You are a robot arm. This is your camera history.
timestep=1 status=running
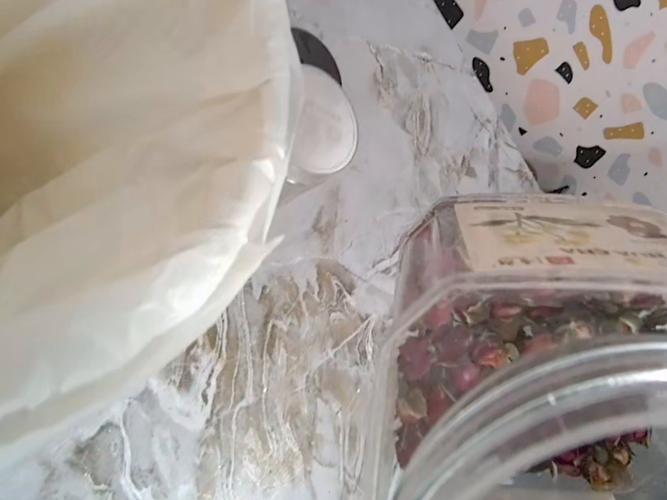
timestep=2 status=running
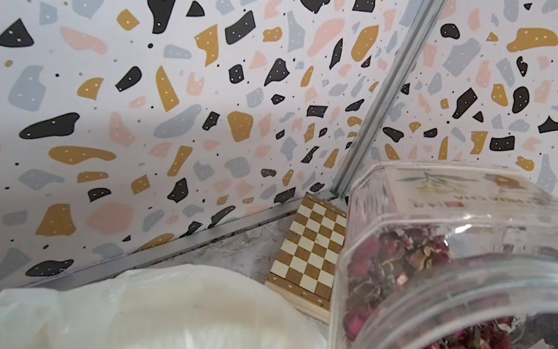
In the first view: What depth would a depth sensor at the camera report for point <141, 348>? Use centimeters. 12.4 centimetres.
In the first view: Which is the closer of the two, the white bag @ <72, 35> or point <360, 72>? The white bag @ <72, 35>.
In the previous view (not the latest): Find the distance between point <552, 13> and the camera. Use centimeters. 66.0 centimetres.
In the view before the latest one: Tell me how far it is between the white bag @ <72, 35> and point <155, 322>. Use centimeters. 13.1 centimetres.
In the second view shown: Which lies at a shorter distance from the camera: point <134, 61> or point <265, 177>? Point <134, 61>.
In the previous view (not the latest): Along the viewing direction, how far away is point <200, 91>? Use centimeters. 17.3 centimetres.
